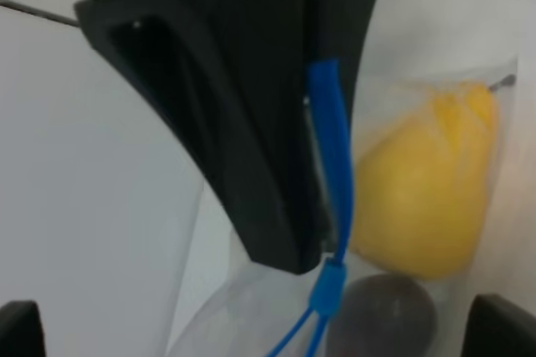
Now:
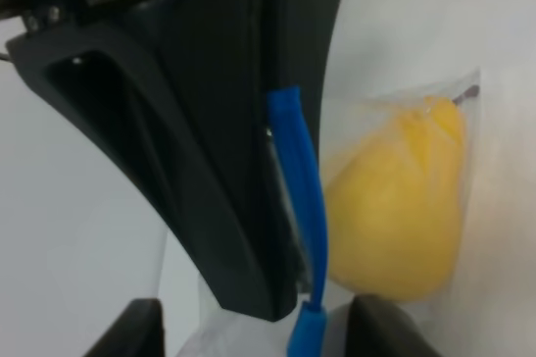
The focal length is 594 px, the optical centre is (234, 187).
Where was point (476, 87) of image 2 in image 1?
[513, 77]
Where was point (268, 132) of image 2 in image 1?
[306, 101]
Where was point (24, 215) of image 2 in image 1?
[66, 174]
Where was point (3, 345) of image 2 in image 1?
[39, 295]
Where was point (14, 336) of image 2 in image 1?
[50, 287]
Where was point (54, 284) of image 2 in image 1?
[90, 242]
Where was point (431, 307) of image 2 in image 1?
[451, 286]
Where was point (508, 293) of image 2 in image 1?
[526, 277]
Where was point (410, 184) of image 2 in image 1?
[439, 164]
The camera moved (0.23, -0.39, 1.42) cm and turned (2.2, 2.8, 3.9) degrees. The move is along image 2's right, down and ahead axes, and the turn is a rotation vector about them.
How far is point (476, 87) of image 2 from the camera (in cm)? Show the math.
In image 1: (513, 77)
Lens distortion: small
With the camera's turn undone = (513, 77) rotated by (-2.2, -2.8, -3.9) degrees = (470, 85)
Disparity in x = 470 − 476 = -6 px, too small to triangulate
Depth ≈ 27.2 cm
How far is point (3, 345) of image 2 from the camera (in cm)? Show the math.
In image 1: (39, 295)
Lens distortion: small
With the camera's turn undone = (39, 295) rotated by (-2.2, -2.8, -3.9) degrees = (13, 335)
Disparity in x = 13 − 3 = 10 px
Pixels from centre = 13 − 234 = -221 px
Depth = (focal length × move right − pixels from centre × move ahead) ÷ disparity = (594 × 0.23 − (-221) × 1.42) ÷ 10 = (136.62 − (-313.82)) ÷ 10 = 450.44 ÷ 10 = 45.0 cm
